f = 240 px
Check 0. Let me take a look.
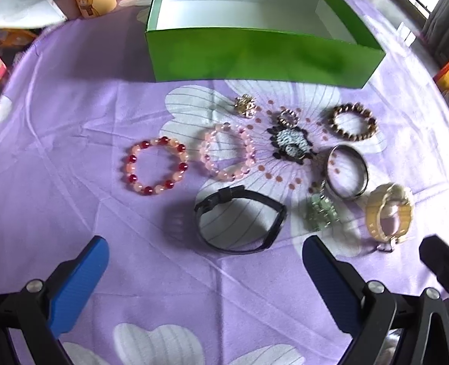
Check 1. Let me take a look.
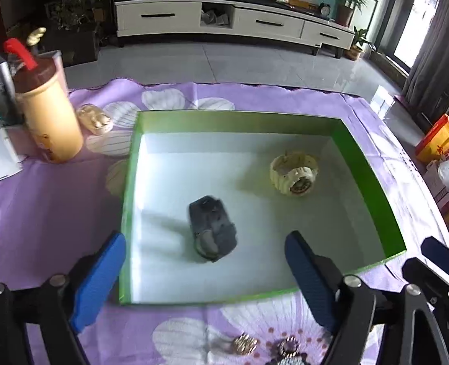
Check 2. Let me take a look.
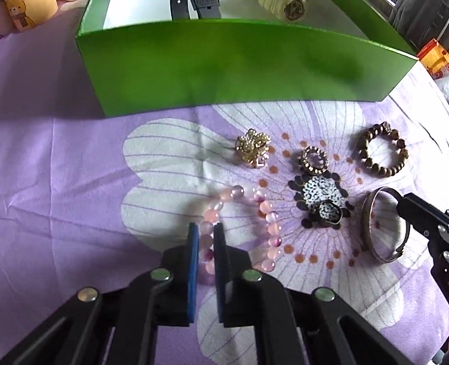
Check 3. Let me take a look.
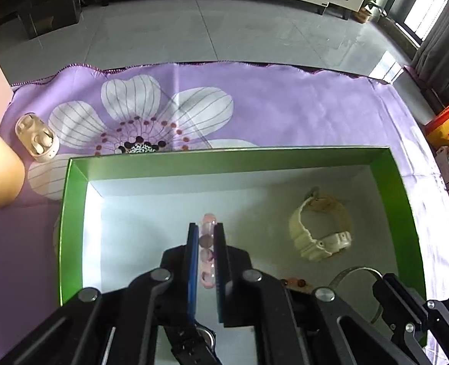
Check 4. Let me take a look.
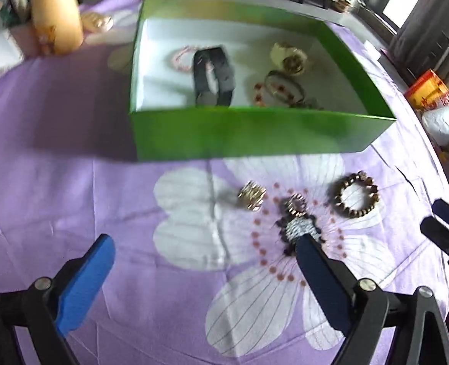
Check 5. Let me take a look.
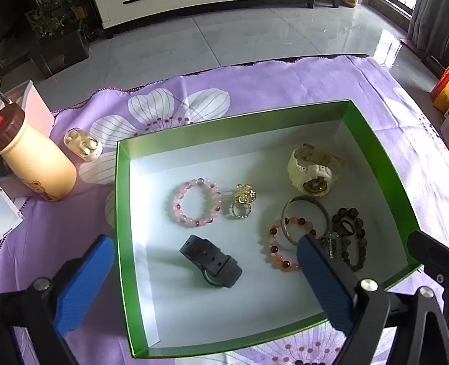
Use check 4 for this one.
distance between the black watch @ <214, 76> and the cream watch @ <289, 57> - 0.143 m
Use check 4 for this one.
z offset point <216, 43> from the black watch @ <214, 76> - 0.105 m
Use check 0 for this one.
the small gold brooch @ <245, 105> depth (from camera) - 0.228 m
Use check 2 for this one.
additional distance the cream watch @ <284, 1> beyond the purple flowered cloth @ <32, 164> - 0.075 m
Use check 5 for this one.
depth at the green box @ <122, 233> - 0.188 m
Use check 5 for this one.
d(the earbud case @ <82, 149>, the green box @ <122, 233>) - 0.176 m
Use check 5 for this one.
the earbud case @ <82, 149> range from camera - 0.288 m
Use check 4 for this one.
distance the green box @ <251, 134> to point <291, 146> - 0.058 m
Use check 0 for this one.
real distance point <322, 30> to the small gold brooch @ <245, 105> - 0.240 m
